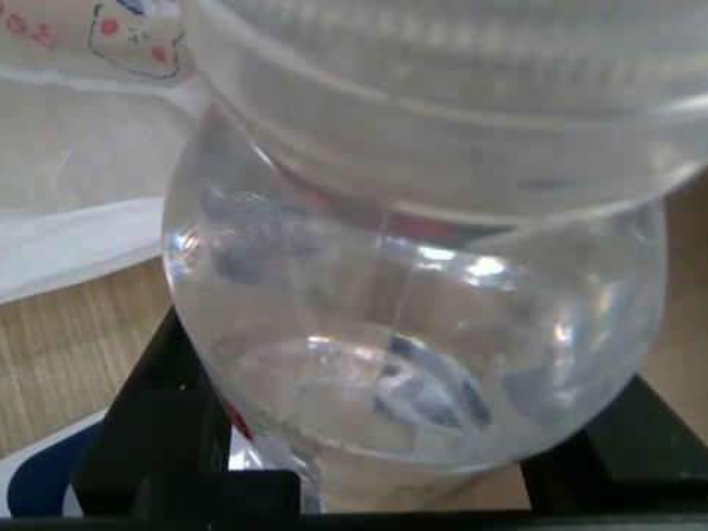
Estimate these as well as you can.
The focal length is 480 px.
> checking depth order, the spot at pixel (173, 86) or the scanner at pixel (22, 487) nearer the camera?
the scanner at pixel (22, 487)
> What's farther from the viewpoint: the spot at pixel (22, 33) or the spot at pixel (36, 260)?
the spot at pixel (22, 33)
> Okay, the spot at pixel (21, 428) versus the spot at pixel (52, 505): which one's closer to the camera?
the spot at pixel (52, 505)
